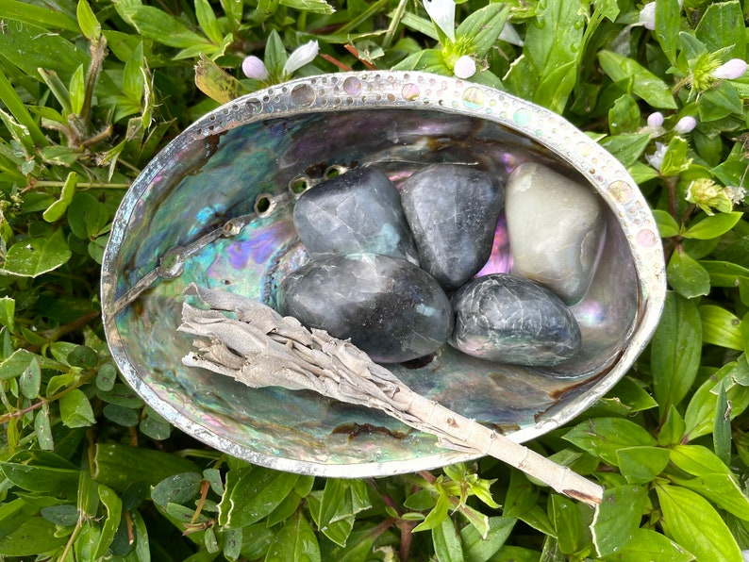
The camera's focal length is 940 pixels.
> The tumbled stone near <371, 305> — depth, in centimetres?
23.2
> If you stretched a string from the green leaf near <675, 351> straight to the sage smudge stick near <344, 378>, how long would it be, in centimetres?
9.8
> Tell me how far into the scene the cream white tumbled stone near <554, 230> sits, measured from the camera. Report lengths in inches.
9.4
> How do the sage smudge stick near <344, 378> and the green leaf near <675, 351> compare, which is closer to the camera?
sage smudge stick
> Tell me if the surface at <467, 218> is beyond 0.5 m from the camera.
no
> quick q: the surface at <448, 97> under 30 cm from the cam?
yes
